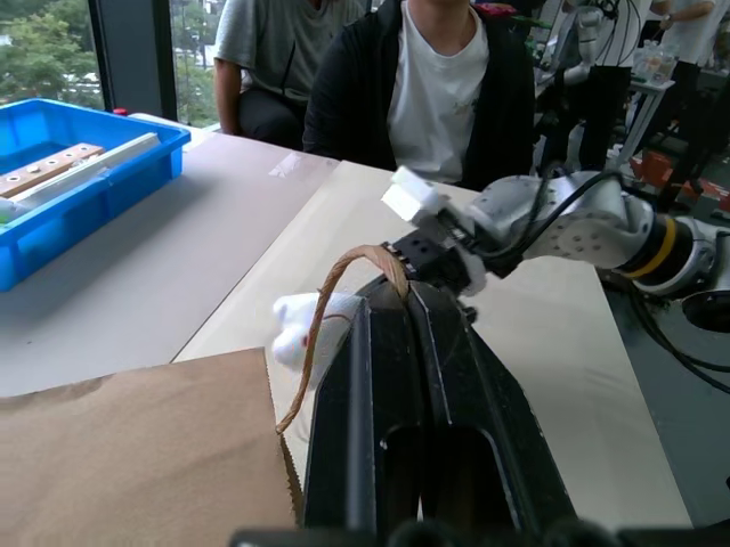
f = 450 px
Which one is less deep in the scene, the spot at pixel (601, 373) or the spot at pixel (261, 270)? Format: JSON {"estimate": "spot at pixel (601, 373)"}
camera distance: the spot at pixel (204, 146) less than the spot at pixel (447, 325)? Format: JSON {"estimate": false}
How far is the spot at pixel (389, 366) from where the picture was taken (cm)? Format: JSON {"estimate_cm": 6.6}
Along the viewing direction, how far away is the spot at pixel (422, 123) (cm)? Format: JSON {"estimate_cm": 91.3}
Estimate the true distance between the spot at pixel (389, 366) and the spot at pixel (601, 373). (in cm) Format: JSON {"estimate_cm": 40.1}
Is the spot at pixel (589, 204) more distant from the camera than 60 cm? Format: JSON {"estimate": false}
Judging from the image, how far is the spot at pixel (422, 123) from the spot at pixel (589, 204) (cm)? Format: JSON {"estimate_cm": 64.7}
